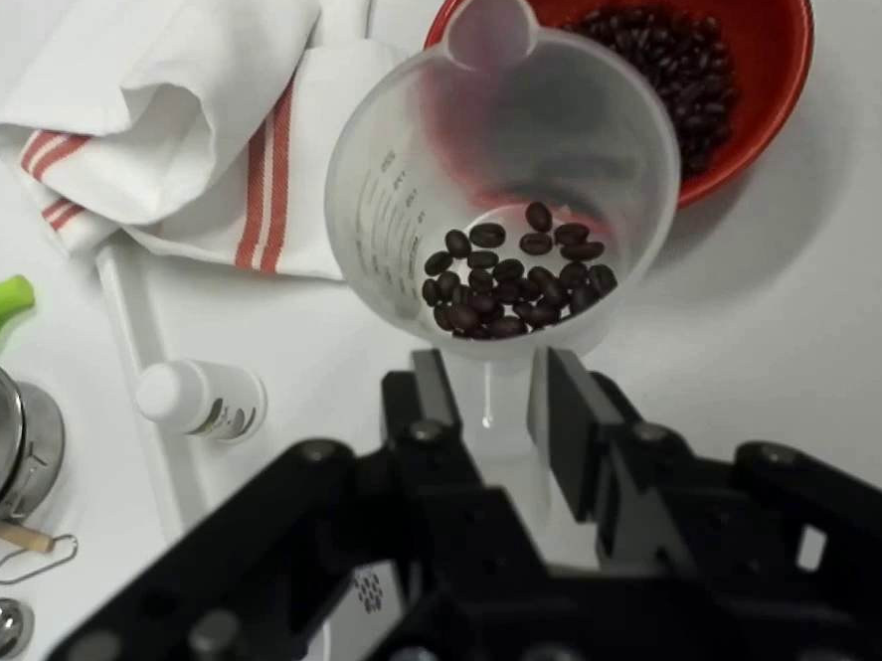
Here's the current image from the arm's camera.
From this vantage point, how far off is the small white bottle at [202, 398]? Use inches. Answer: The small white bottle at [202, 398] has a depth from the camera of 14.3 in.
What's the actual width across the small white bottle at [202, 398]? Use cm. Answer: The estimated width of the small white bottle at [202, 398] is 3.8 cm.
